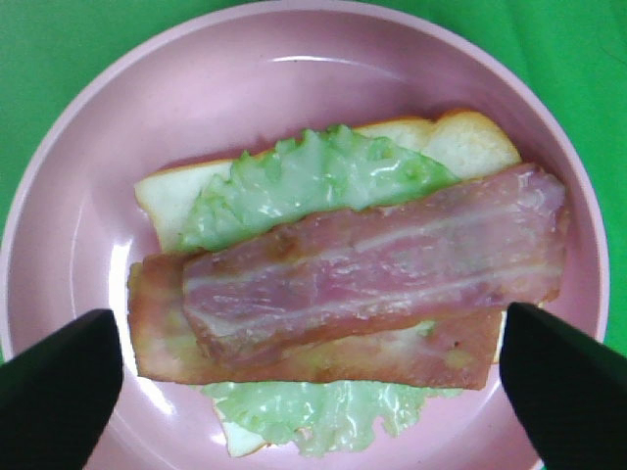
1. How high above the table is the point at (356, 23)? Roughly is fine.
1 in
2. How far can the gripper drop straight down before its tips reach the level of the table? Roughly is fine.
3 in
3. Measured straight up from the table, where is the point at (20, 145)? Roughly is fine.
0 in
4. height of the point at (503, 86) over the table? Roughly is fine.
1 in
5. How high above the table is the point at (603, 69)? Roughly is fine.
0 in
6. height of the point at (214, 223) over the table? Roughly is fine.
1 in
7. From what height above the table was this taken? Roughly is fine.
7 in
